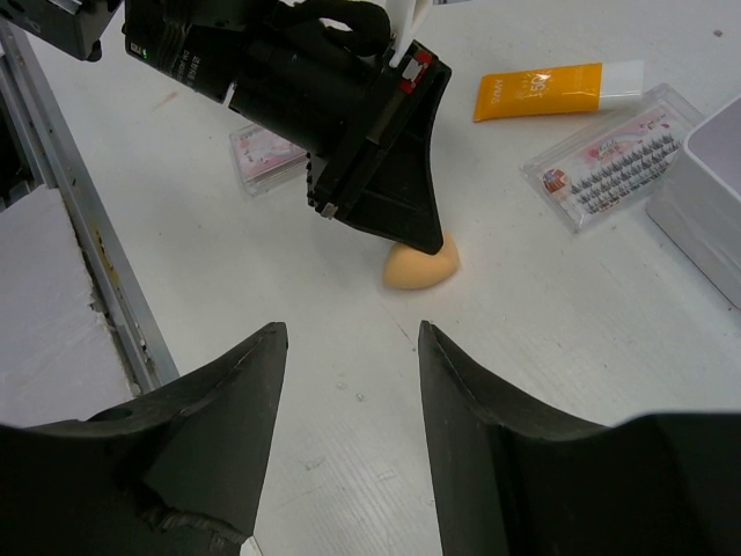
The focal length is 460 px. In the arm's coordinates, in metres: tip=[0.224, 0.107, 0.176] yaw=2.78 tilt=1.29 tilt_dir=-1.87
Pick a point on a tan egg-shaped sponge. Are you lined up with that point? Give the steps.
Tan egg-shaped sponge: pixel (412, 269)
Where the gripper would land if lowered straight down: (412, 404)
Gap right in the picture ≈ 0.005 m
Gap up in the picture ≈ 0.084 m
Picture right, in the arm's axes = (cos(yaw), sin(yaw)) = (cos(2.78), sin(2.78)) = (-0.935, 0.354)
Picture up, in the arm's axes = (-sin(yaw), cos(yaw)) = (-0.354, -0.935)
Move = gap right × picture right + gap up × picture up = 0.005 × (-0.935, 0.354) + 0.084 × (-0.354, -0.935) = (-0.034, -0.077) m
New position = tip + move = (0.224, 0.107) + (-0.034, -0.077) = (0.190, 0.030) m
Distance to move = √((-0.034)² + (-0.077)²) = 0.084 m
Lined up (within 0.02 m)? 0.084 ≥ 0.02, so no
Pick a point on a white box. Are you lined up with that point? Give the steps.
White box: pixel (696, 205)
Where the gripper would land if lowered straight down: (412, 404)
Gap right in the picture ≈ 0.170 m
Gap up in the picture ≈ 0.099 m
Picture right, in the arm's axes = (cos(yaw), sin(yaw)) = (cos(2.78), sin(2.78)) = (-0.935, 0.354)
Picture up, in the arm's axes = (-sin(yaw), cos(yaw)) = (-0.354, -0.935)
Move = gap right × picture right + gap up × picture up = 0.170 × (-0.935, 0.354) + 0.099 × (-0.354, -0.935) = (-0.194, -0.032) m
New position = tip + move = (0.224, 0.107) + (-0.194, -0.032) = (0.030, 0.075) m
Distance to move = √((-0.194)² + (-0.032)²) = 0.197 m
Lined up (within 0.02 m)? 0.197 ≥ 0.02, so no
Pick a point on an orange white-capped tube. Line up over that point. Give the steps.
Orange white-capped tube: pixel (587, 87)
Where the gripper would land if lowered straight down: (412, 404)
Gap right in the picture ≈ 0.135 m
Gap up in the picture ≈ 0.211 m
Picture right, in the arm's axes = (cos(yaw), sin(yaw)) = (cos(2.78), sin(2.78)) = (-0.935, 0.354)
Picture up, in the arm's axes = (-sin(yaw), cos(yaw)) = (-0.354, -0.935)
Move = gap right × picture right + gap up × picture up = 0.135 × (-0.935, 0.354) + 0.211 × (-0.354, -0.935) = (-0.201, -0.149) m
New position = tip + move = (0.224, 0.107) + (-0.201, -0.149) = (0.023, -0.042) m
Distance to move = √((-0.201)² + (-0.149)²) = 0.250 m
Lined up before moving (within 0.02 m)? 0.250 ≥ 0.02, so no
